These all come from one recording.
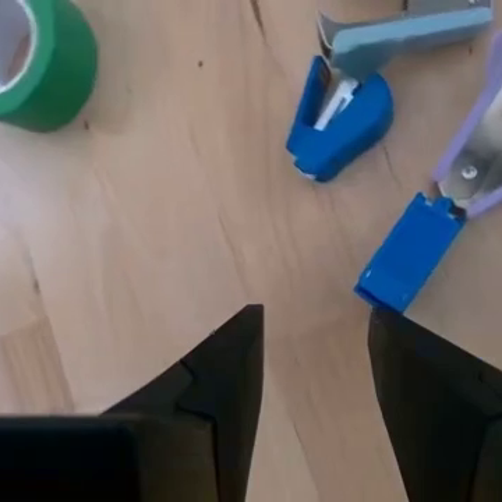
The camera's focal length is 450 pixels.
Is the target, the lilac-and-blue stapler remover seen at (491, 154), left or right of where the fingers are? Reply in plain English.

I'm going with right.

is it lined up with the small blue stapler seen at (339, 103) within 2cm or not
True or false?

false

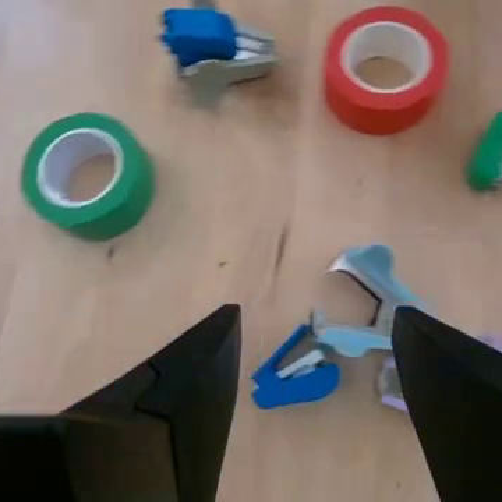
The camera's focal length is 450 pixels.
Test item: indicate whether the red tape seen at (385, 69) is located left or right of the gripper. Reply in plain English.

Right, as far as I can tell.

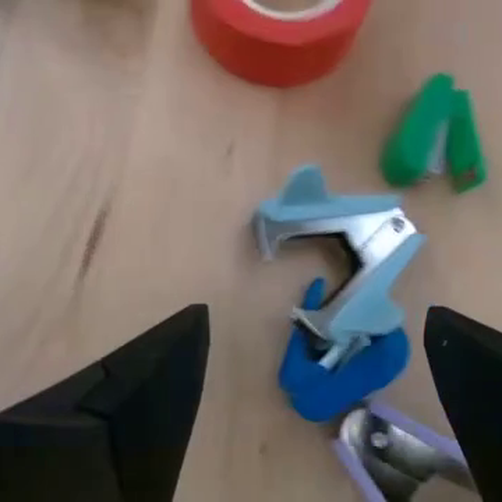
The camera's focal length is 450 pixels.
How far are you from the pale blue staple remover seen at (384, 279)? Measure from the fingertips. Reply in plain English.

The pale blue staple remover seen at (384, 279) is 3.6cm away.

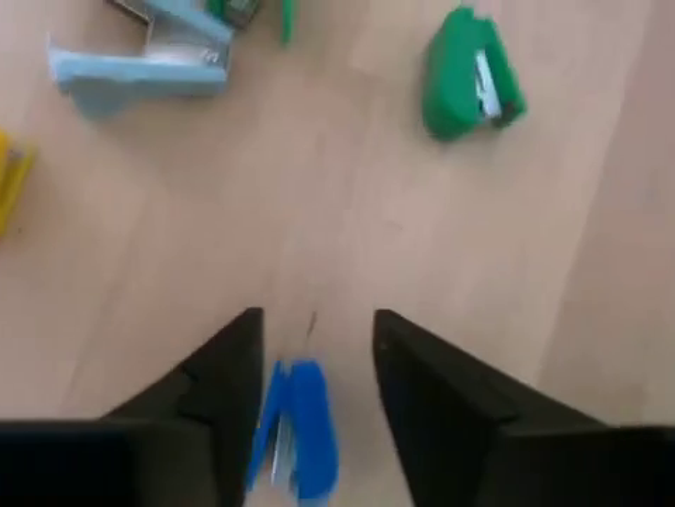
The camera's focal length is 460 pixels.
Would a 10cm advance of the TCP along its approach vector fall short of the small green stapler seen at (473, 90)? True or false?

false

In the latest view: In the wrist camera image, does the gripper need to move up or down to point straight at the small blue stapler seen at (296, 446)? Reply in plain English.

Nudge it down.

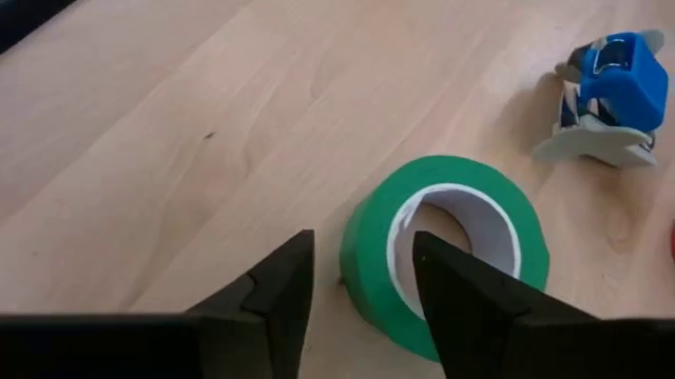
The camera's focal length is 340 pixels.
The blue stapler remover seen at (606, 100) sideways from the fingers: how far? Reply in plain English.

I'd say 8.3cm to the right.

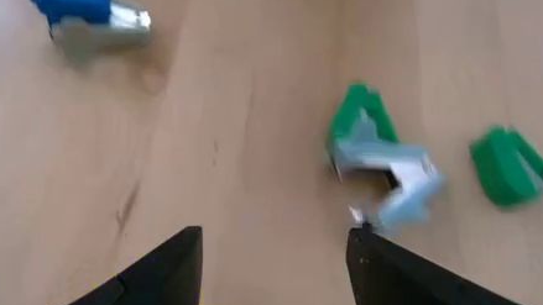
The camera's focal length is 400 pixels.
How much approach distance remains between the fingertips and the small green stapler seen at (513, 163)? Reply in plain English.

8.2cm in the pointing direction.

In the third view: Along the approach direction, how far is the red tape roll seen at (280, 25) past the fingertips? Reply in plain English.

5.9cm from the fingertips.

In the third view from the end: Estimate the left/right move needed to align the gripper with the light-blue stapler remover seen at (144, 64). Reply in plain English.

Around 5.2cm to the left.

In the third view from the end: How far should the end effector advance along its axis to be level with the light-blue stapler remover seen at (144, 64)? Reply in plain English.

The light-blue stapler remover seen at (144, 64): 5.1cm.

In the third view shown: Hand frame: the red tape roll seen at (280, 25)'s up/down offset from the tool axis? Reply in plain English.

A correction of 7.2cm up.

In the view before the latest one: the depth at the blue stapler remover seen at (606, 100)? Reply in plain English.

11.7cm, roughly.

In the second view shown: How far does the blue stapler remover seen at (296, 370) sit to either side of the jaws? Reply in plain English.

About 0.4cm to the left.

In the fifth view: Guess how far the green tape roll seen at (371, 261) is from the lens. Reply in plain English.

About 9.3cm from the camera.

